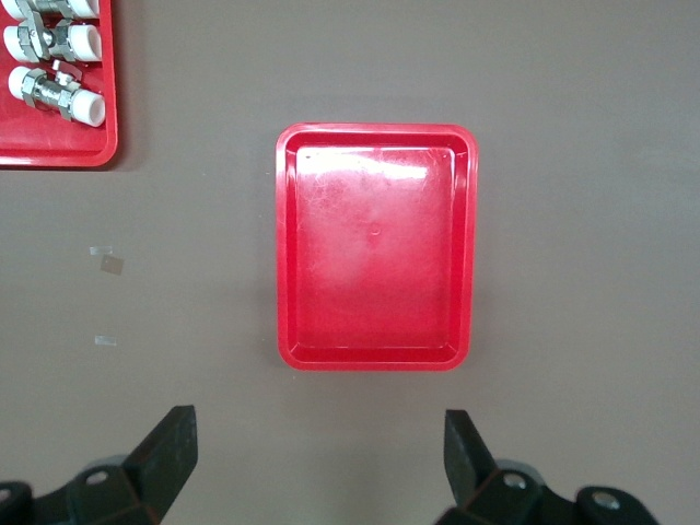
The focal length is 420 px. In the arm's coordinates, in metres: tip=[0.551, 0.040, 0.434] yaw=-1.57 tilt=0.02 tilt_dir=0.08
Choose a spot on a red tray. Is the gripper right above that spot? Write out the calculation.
Red tray: at (377, 197)
Where the gripper would land: (342, 276)
Gap right in the image ≈ 0.050 m
Gap up in the image ≈ 0.110 m
Image right, in the arm's axes = (cos(yaw), sin(yaw)) = (cos(-1.57), sin(-1.57)) = (0.001, -1.000)
Image up, in the arm's axes = (-sin(yaw), cos(yaw)) = (1.000, 0.001)
Move = gap right × image right + gap up × image up = 0.050 × (0.001, -1.000) + 0.110 × (1.000, 0.001) = (0.110, -0.050) m
Target = tip + move = (0.551, 0.040) + (0.110, -0.050) = (0.661, -0.010) m
Distance to move = √(0.110² + (-0.050)²) = 0.121 m
Lined up (within 0.02 m)? 0.121 ≥ 0.02, so no
